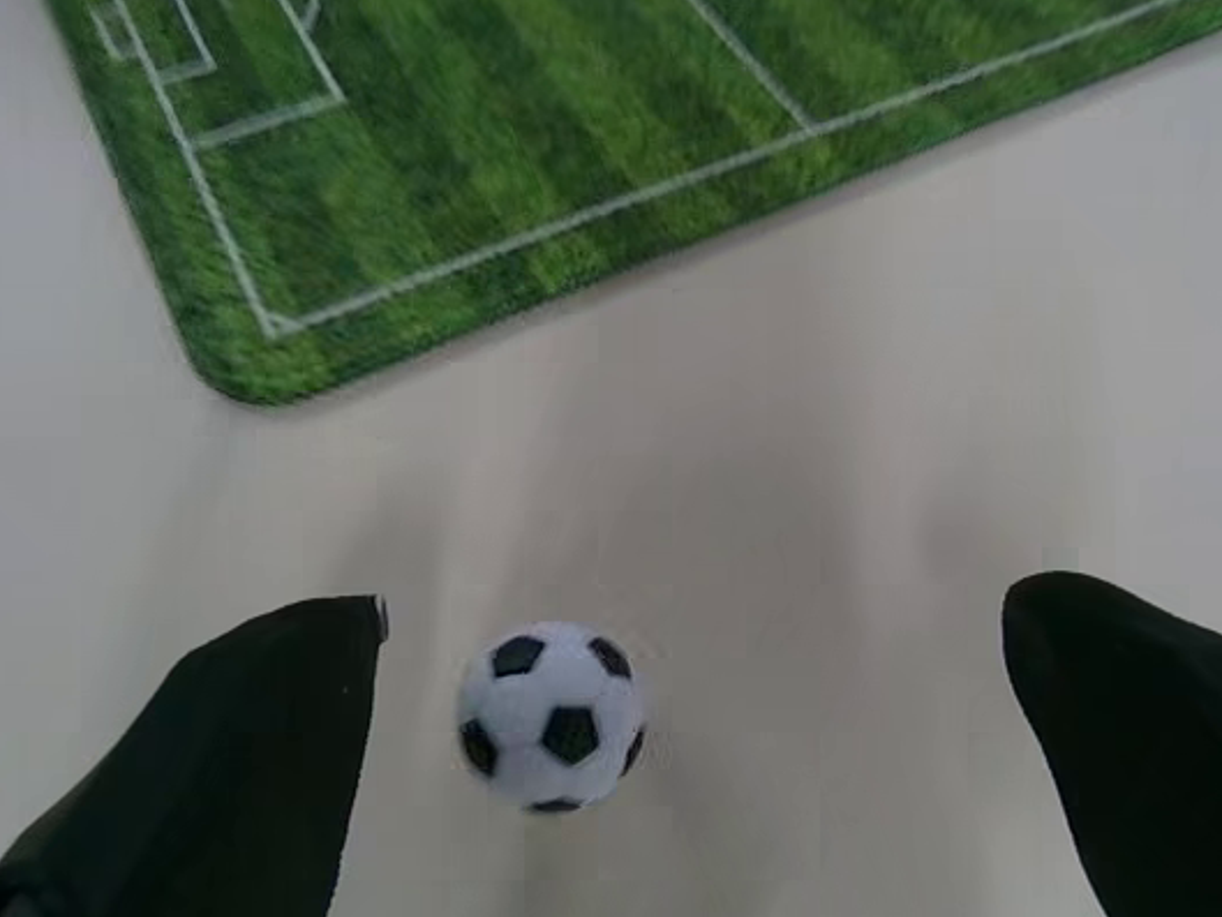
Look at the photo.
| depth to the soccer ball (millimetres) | 99 |
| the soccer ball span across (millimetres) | 21 |
